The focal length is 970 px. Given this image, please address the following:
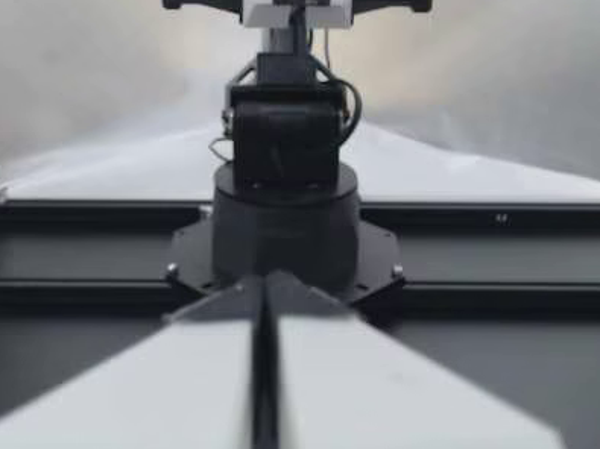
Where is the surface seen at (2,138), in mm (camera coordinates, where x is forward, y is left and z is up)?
(931, 288, 84)

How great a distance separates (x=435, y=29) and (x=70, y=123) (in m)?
0.357

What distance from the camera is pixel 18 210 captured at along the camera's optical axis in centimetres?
80.7

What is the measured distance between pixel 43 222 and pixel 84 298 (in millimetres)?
166

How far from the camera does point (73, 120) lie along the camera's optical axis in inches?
36.80

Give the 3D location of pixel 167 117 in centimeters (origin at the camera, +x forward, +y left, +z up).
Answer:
(94.6, 12.9, 10.4)

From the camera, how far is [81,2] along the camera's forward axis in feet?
2.914

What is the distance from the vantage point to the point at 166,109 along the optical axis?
94.2cm

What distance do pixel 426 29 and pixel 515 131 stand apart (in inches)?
5.24

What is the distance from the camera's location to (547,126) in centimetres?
94.6

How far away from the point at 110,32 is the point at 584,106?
1.477ft

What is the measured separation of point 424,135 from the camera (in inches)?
37.85

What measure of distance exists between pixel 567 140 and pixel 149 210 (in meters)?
0.414

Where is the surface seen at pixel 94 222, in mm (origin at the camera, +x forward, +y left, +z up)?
(810, 173, 2)

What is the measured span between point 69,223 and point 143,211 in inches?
2.54

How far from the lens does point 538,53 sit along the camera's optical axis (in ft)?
3.010

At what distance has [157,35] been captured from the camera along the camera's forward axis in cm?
91.0

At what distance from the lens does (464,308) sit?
674mm
